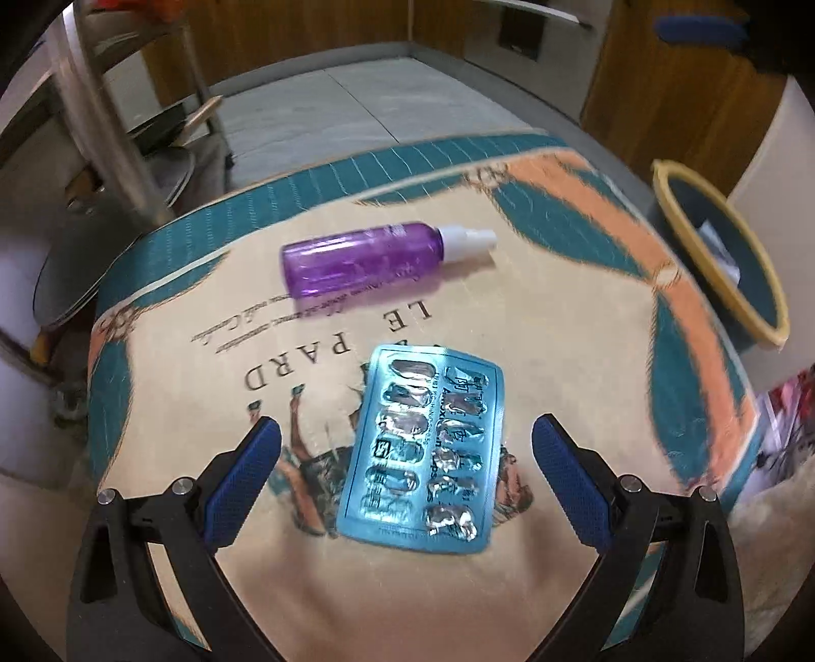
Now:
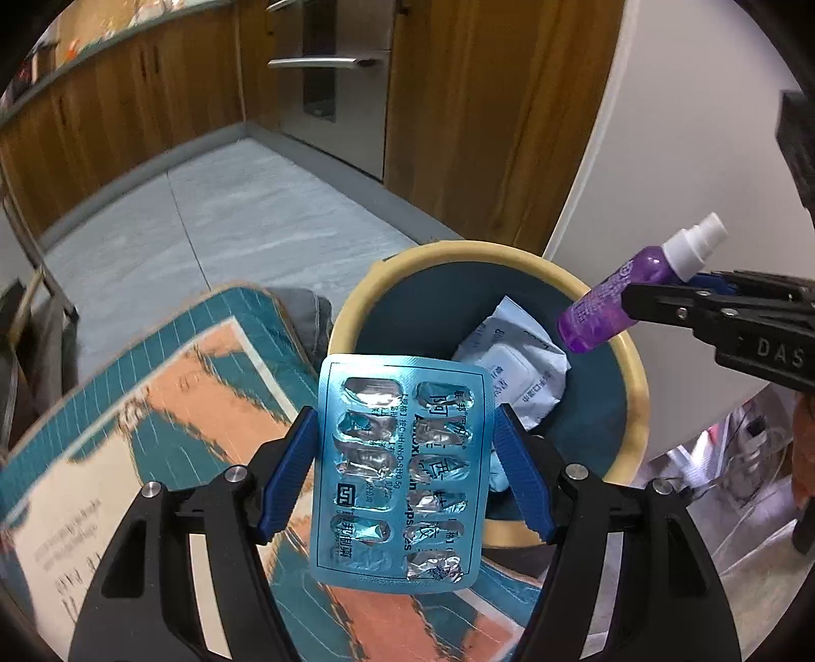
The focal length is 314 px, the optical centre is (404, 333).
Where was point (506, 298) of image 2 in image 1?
[707, 220]
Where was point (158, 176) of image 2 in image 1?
[315, 72]
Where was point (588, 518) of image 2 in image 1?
on the gripper
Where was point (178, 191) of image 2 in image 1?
[346, 84]
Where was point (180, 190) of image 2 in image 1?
[349, 84]
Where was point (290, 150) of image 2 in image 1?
[469, 76]
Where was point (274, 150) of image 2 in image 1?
[446, 73]
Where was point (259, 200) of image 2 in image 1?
[446, 107]
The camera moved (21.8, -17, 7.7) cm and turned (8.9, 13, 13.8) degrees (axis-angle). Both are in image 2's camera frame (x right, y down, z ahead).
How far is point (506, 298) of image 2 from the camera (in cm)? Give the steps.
In image 1: (707, 220)
Lens distortion: too large to triangulate
Depth by eye: about 31.5 cm
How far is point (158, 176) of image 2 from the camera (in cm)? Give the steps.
In image 1: (315, 72)
Lens distortion: too large to triangulate
Depth by eye: about 95.9 cm
